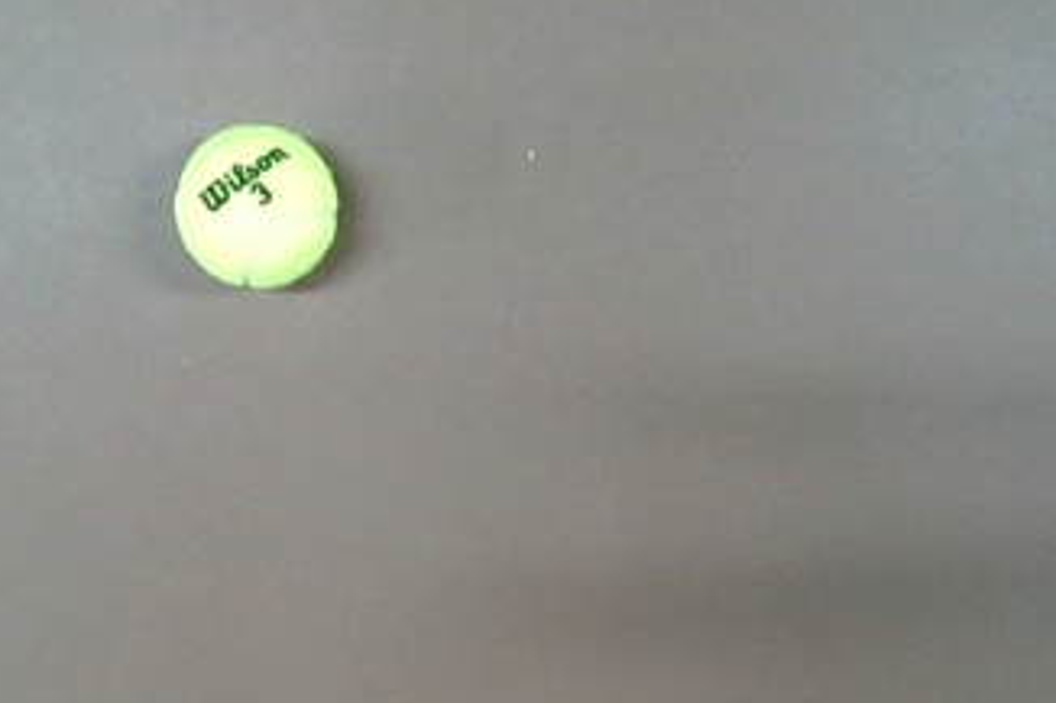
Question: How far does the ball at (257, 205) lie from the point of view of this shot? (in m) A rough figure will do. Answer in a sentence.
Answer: Along the camera's viewing axis, the ball at (257, 205) is 0.51 meters out.

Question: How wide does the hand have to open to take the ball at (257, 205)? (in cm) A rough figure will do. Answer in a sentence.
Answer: The width of the ball at (257, 205) is 7 centimeters.

